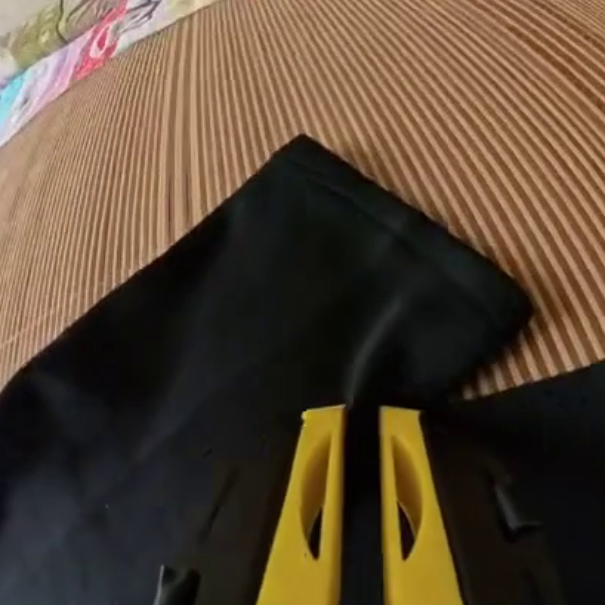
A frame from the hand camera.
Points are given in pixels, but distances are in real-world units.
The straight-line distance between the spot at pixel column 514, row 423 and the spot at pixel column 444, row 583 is three inches.
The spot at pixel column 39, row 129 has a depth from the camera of twenty inches.
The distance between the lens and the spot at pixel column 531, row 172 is seven inches.
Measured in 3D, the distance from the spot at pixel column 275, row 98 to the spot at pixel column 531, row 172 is eight inches.
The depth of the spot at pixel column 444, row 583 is two inches.
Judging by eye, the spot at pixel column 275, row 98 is twelve inches from the camera.
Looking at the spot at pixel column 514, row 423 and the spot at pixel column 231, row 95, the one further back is the spot at pixel column 231, row 95.
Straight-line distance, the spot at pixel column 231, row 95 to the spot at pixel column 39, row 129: fifteen inches.
